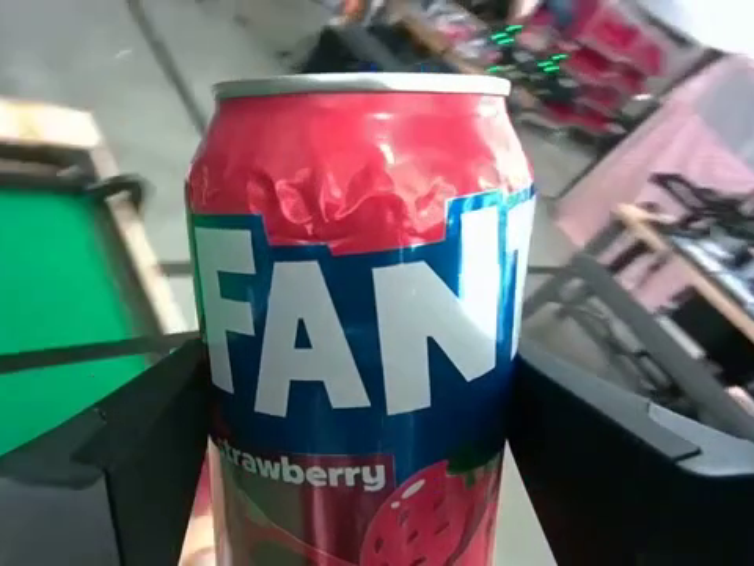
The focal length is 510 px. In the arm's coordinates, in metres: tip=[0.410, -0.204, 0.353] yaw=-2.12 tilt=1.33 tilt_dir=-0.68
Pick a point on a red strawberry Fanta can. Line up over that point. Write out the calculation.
Red strawberry Fanta can: at (360, 299)
Going straight down, the gripper lands at: (367, 366)
Offset right in the picture ~ -0.019 m
Offset up in the picture ~ -0.016 m (measured parallel to the ground, though from here the point appears above the landing spot)
Picture right, in the arm's axes = (cos(yaw), sin(yaw)) = (cos(-2.12), sin(-2.12)) = (-0.522, -0.853)
Picture up, in the arm's axes = (-sin(yaw), cos(yaw)) = (0.853, -0.522)
Move = offset right * picture right + offset up * picture up = -0.019 * (-0.522, -0.853) + (-0.016) * (0.853, -0.522) = (-0.004, 0.025) m
Target = tip + move = (0.410, -0.204) + (-0.004, 0.025) = (0.406, -0.179) m
Length of the move = sqrt((-0.004)**2 + 0.025**2) = 0.025 m
Lined up already (within 0.02 m)? 0.025 >= 0.02, so no
